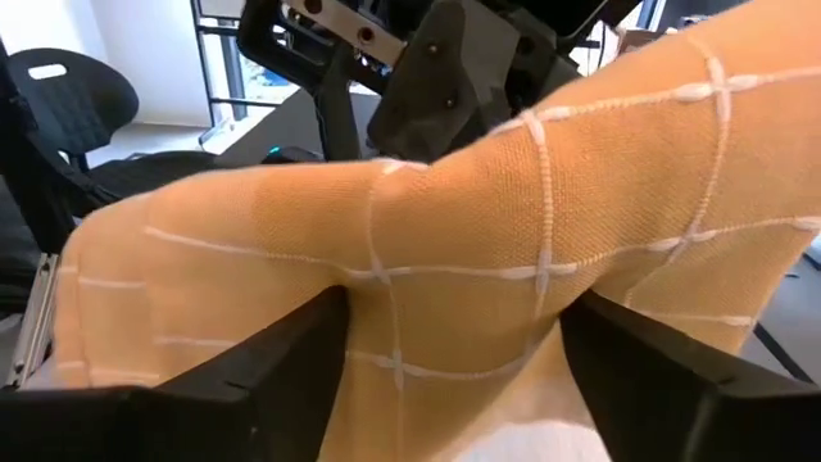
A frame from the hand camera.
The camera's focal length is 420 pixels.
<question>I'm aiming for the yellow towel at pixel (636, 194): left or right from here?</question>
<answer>right</answer>
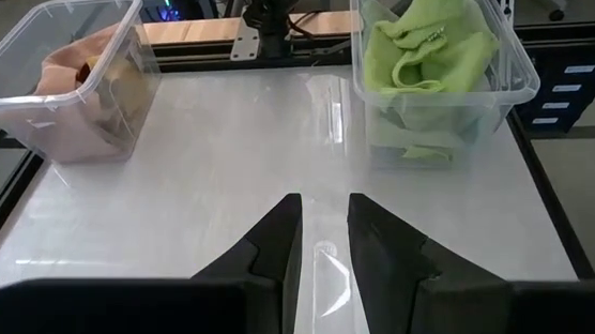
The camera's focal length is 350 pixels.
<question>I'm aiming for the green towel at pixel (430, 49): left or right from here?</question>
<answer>right</answer>
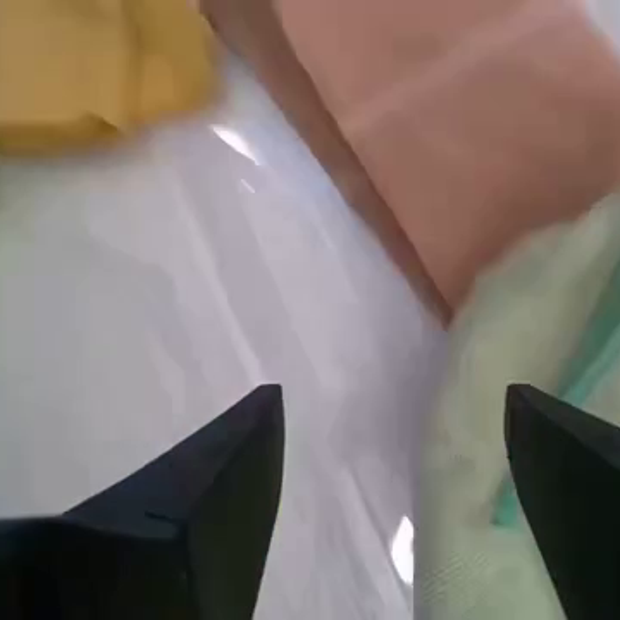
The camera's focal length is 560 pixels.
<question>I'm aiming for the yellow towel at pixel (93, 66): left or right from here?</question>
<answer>left</answer>
